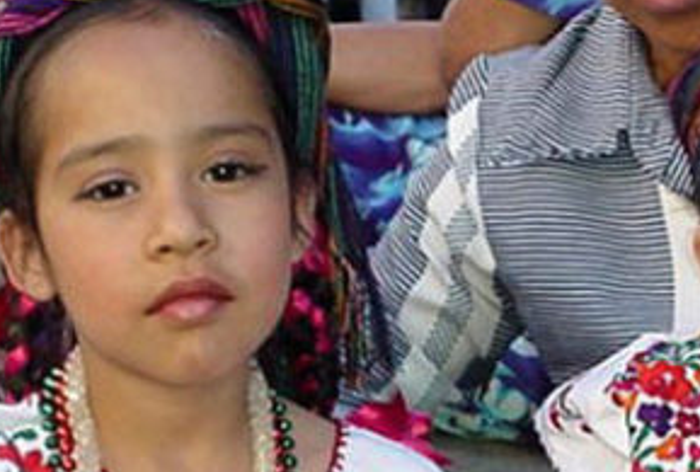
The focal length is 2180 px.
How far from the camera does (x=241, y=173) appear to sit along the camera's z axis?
6.94 ft

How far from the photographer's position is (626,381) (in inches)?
89.2

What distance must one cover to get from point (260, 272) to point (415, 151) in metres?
1.39

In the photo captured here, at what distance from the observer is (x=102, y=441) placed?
217cm

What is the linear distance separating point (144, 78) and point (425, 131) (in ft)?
4.65

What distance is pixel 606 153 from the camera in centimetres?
261

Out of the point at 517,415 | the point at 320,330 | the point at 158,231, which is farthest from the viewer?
the point at 517,415

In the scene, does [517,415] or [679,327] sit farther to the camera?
[517,415]

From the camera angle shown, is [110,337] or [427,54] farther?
[427,54]

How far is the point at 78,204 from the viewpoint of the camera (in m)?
2.07

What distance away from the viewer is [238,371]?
2.21m

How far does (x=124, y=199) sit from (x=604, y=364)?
586 mm

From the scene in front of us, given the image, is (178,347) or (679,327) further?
(679,327)

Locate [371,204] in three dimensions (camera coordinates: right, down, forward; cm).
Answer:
(3, -5, 344)

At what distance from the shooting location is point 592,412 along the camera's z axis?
229 centimetres

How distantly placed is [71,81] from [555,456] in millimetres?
663

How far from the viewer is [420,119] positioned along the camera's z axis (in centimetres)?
350

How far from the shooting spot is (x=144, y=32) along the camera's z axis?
213 cm

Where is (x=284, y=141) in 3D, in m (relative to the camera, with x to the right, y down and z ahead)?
(-0.07, -0.09, 2.21)

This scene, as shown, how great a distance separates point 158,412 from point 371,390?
694 millimetres

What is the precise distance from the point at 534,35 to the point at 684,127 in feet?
3.44

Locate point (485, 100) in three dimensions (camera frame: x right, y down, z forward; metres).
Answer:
(0.17, -0.17, 2.77)

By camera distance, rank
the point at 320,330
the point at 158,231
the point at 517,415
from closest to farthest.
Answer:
1. the point at 158,231
2. the point at 320,330
3. the point at 517,415
